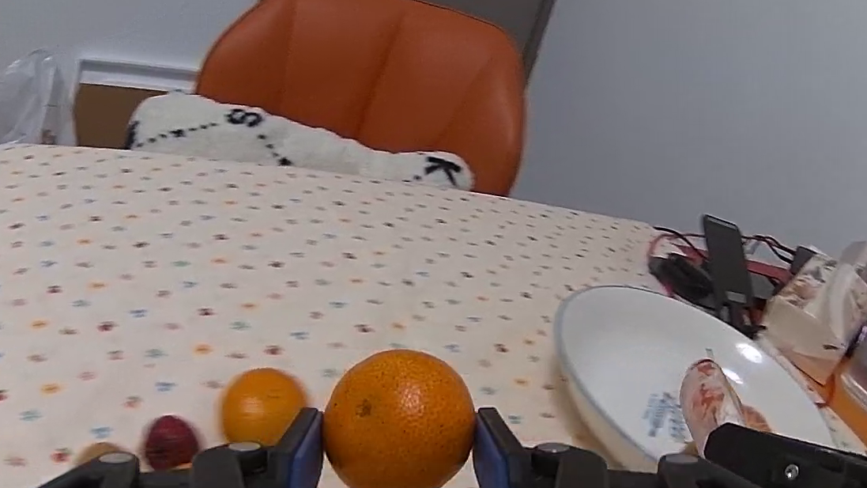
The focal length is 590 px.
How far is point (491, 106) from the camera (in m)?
0.770
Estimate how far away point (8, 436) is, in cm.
19.6
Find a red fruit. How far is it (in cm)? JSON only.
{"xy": [171, 444], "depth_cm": 20.4}
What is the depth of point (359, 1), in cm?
81.9
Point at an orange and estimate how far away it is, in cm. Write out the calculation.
Position in the image: (400, 415)
Opposite edges: (323, 425), (473, 425)
Size in pixels = 473 − 323 = 150 px
Actual size ≈ 3.7 cm
Distance = focal length × actual size ÷ size in pixels = 590 × 3.7 ÷ 150 = 14.6 cm
